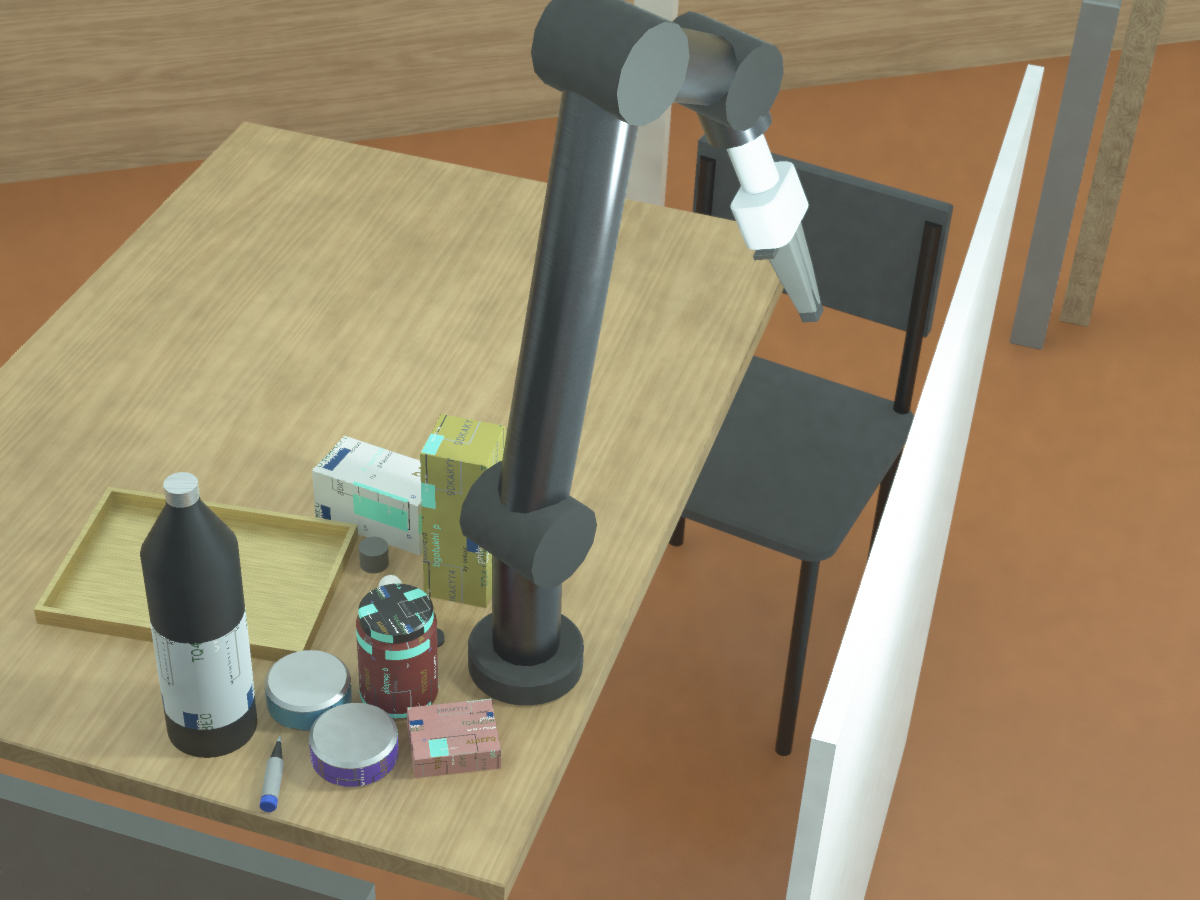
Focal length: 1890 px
Q1. please estimate depth for the cylinder at x=373, y=555
A1. 203 cm

Q2. What's the distance from my viewpoint to the box at x=442, y=500?
A2. 193 cm

Q3. I'd like to know which is nearer the camera: the point at x=901, y=696 or the jar at x=397, y=649.
A3. the jar at x=397, y=649

Q4. So how far away from us is the point at x=989, y=788 in this picture?
A4. 308 cm

Q5. Which one is farther, camera-wise: the point at x=199, y=724 or the point at x=87, y=344?
A5. the point at x=87, y=344

